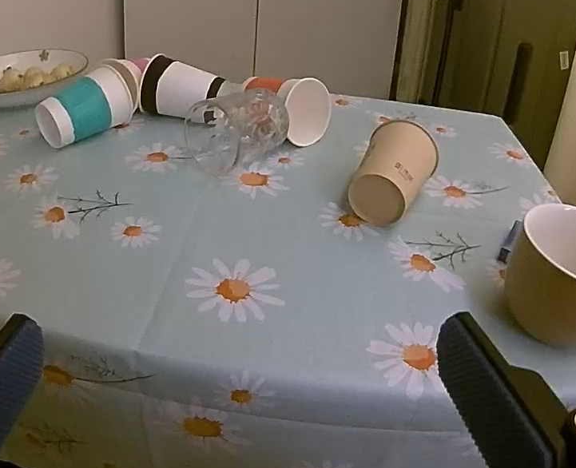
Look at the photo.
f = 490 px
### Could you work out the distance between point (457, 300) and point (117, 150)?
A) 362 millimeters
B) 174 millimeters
A

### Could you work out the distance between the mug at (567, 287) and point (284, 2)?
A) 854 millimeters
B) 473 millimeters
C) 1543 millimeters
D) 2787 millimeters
C

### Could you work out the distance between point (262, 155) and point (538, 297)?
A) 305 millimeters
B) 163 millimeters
A

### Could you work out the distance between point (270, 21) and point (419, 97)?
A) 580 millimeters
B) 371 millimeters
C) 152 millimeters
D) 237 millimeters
A

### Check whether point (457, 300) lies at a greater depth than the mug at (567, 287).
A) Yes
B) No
A

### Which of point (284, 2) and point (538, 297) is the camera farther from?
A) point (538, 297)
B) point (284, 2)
B

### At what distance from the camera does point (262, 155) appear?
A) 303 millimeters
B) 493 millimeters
B

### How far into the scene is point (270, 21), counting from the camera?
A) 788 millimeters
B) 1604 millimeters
B

